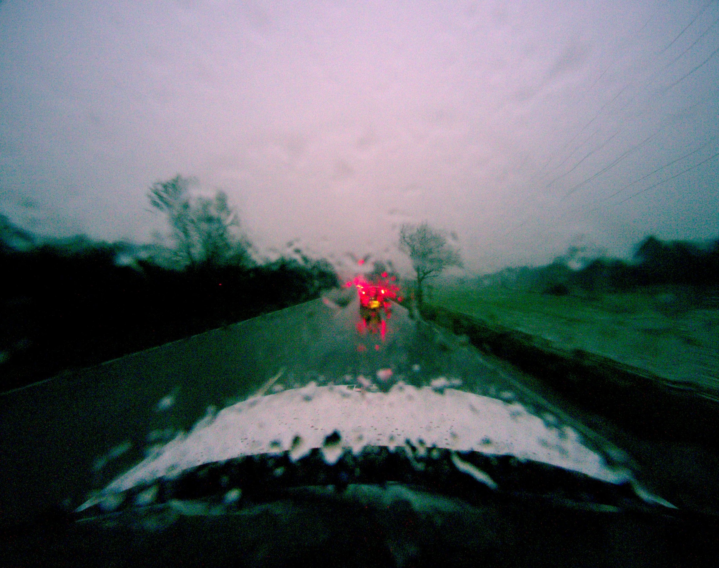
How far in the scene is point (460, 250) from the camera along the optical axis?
1257 inches

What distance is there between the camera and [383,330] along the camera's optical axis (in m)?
15.6

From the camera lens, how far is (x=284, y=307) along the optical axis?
18.3 meters

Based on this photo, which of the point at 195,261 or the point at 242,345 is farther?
the point at 195,261

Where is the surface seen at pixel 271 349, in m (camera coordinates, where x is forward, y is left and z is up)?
(6.54, 2.27, -1.62)

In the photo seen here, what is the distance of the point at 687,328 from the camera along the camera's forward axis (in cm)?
2535

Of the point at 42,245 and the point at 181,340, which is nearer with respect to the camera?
the point at 181,340

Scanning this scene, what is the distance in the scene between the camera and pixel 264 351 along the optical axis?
6.42 metres

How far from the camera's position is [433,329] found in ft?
29.7

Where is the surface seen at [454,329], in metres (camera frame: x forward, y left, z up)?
(8.69, -2.92, -1.50)

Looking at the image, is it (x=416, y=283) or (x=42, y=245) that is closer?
(x=42, y=245)

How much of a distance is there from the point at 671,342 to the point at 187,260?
129 feet

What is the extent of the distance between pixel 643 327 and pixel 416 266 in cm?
2222

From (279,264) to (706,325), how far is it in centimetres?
4696

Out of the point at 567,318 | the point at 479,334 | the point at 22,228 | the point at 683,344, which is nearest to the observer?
the point at 479,334

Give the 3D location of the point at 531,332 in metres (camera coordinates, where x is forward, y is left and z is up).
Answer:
(23.56, -14.66, -4.29)

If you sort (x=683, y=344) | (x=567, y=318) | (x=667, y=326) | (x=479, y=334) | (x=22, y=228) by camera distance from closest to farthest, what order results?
(x=479, y=334), (x=22, y=228), (x=683, y=344), (x=667, y=326), (x=567, y=318)

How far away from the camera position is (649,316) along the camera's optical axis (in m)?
32.7

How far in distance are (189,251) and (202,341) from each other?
20.9 m

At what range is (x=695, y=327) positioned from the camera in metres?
25.5

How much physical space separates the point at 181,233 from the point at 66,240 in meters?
14.6

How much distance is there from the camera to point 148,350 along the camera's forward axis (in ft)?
21.8

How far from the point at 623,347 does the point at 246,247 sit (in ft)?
97.6
